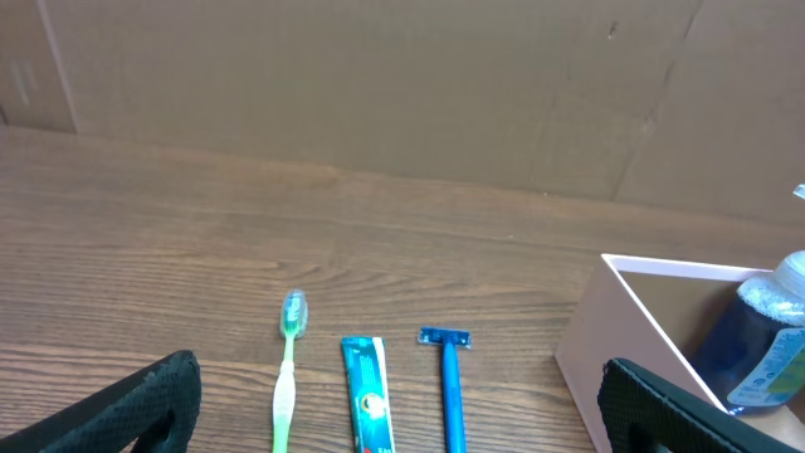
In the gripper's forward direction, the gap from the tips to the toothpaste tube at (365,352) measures 15.9 centimetres.
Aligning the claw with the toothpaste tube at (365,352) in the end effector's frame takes 2.8 centimetres left and 14.3 centimetres down.
